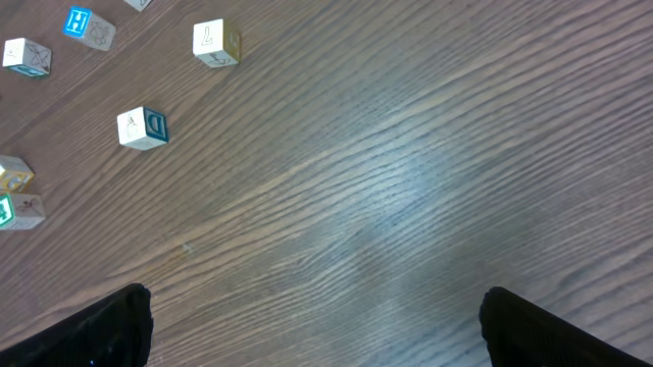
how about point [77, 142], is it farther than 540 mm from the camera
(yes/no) No
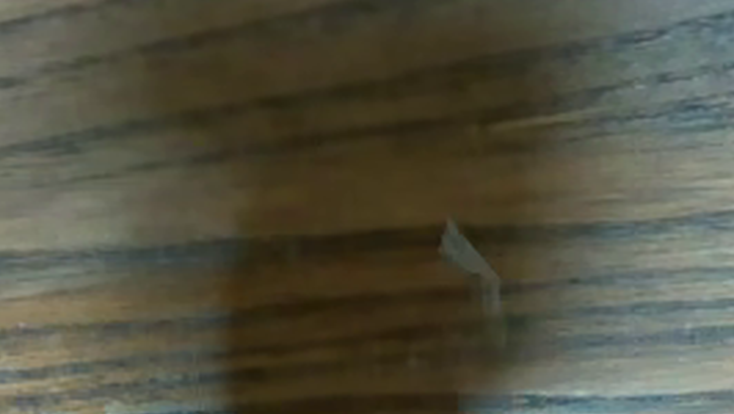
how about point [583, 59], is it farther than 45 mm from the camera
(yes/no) Yes
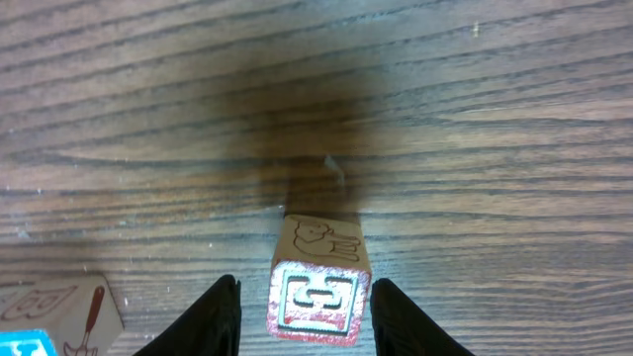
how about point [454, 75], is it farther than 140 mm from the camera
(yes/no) No
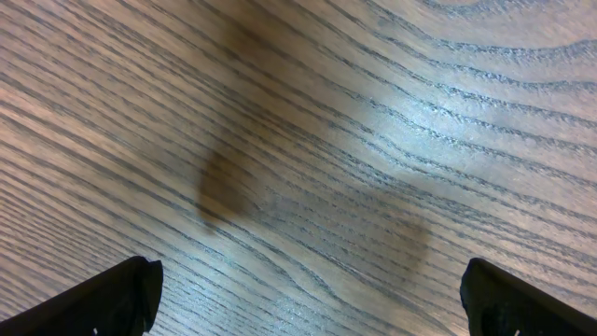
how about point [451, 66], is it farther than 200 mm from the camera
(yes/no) No
